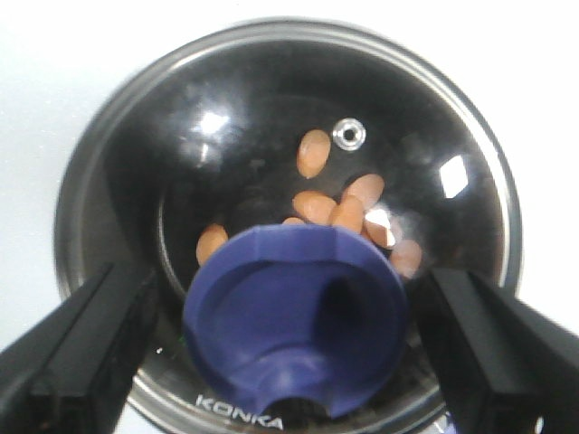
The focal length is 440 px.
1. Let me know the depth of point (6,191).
roughly 25.9 centimetres
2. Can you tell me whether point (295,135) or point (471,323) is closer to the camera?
point (471,323)
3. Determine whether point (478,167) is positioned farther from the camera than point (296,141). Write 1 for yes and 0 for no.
0
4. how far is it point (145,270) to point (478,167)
roughly 13.4 centimetres
